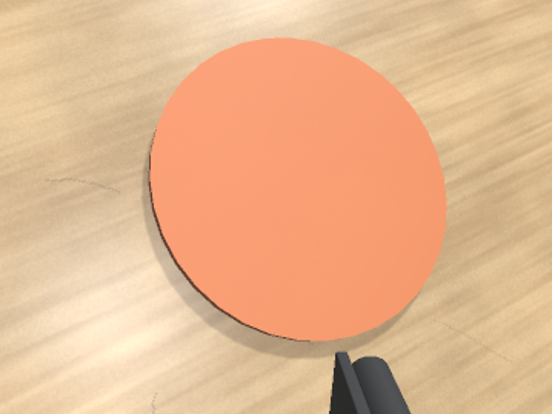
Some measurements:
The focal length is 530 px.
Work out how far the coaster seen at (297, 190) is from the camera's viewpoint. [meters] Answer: Roughly 0.171 meters.
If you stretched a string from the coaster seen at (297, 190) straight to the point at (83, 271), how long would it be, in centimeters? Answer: roughly 7.0 centimeters
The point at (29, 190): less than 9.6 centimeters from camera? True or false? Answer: false
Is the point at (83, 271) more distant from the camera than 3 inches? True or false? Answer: true
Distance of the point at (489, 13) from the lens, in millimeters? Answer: Somewhere near 226 millimeters.
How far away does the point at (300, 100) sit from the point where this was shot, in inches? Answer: 7.1 inches or so.
